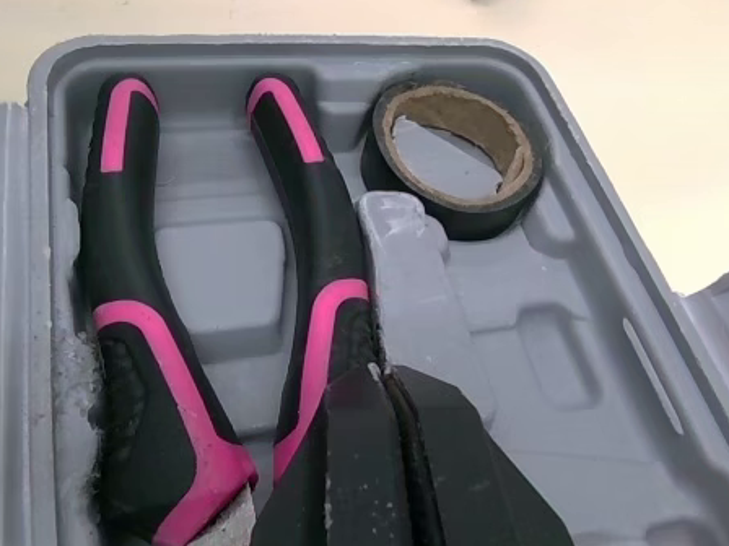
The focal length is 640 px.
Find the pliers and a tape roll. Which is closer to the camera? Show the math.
Pliers: at (176, 470), depth ≈ 9.3 cm
Tape roll: at (451, 108), depth ≈ 15.1 cm
Compare the depths: 9.3 < 15.1
Closer: pliers
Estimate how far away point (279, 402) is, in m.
0.115
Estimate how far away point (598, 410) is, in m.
0.120
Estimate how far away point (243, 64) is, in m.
0.141
